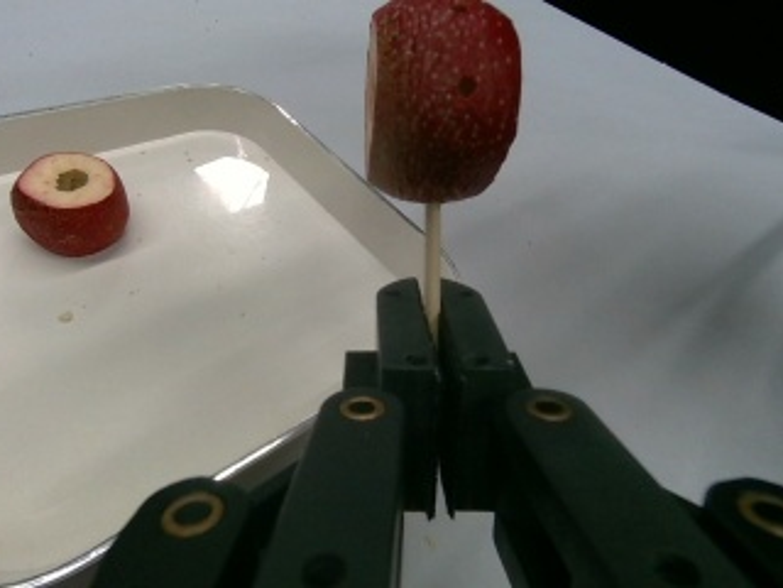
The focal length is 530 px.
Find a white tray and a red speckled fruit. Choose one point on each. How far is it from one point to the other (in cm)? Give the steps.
White tray: pixel (69, 383), depth ~ 13.5 cm
Red speckled fruit: pixel (69, 199), depth ~ 15.2 cm
Difference across the image ~ 5.1 cm
Depth difference = 15.2 - 13.5 = 1.7 cm
Total distance = sqrt(difference across the image**2 + depth difference**2) = sqrt(5.1**2 + 1.7**2) = 5.4 cm
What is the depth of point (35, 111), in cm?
18.2
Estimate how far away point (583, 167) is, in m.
0.266
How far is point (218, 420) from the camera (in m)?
0.137
